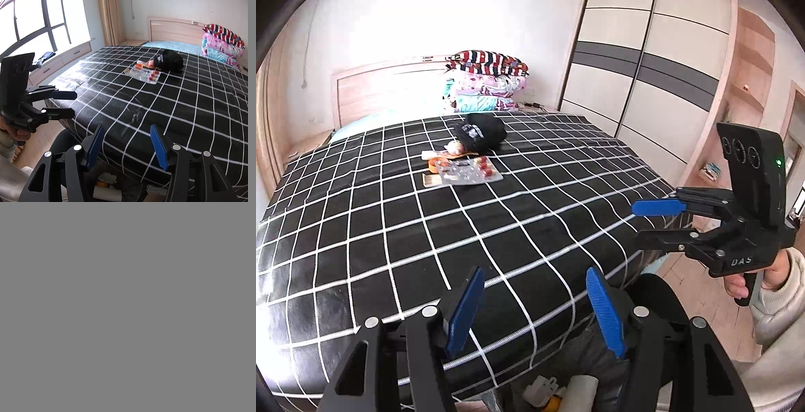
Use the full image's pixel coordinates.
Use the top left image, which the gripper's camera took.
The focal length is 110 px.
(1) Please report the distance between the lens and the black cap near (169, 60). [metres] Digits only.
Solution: 0.272
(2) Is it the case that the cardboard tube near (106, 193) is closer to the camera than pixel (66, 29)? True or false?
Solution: true
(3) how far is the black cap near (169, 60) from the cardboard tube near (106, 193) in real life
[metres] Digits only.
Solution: 0.455
